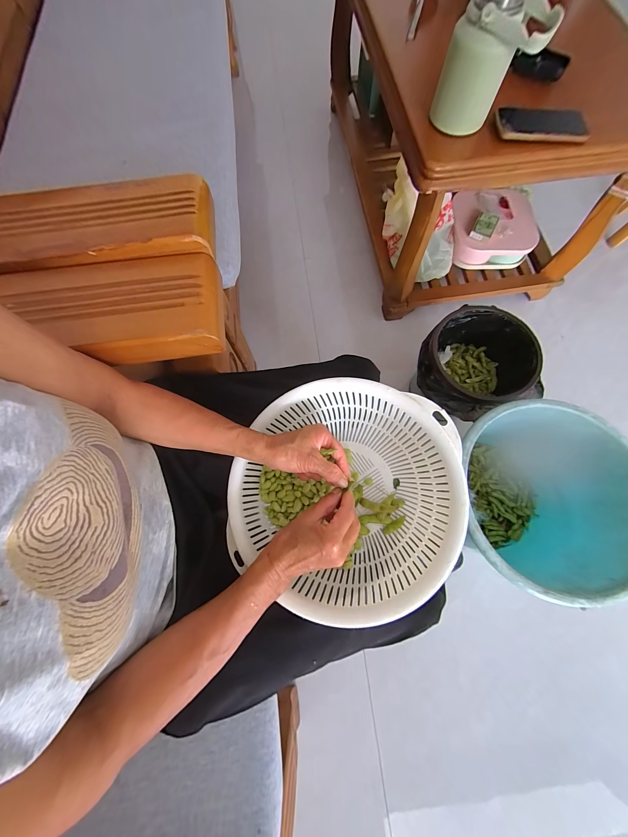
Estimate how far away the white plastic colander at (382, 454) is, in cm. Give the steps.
Edges: (345, 377), (345, 628)
Actual size ≈ 31.1 cm
Apparent size = 628 - 377 = 251 px
Focal length ≈ 280 px
Depth = focal length * actual size / apparent size = 280 * 31.1 / 251 = 34.7 cm
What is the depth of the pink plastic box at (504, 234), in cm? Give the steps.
Edges: (453, 231), (539, 231)
Actual size ≈ 26.5 cm
Apparent size = 539 - 453 = 86 px
Depth = focal length * actual size / apparent size = 280 * 26.5 / 86 = 86.3 cm
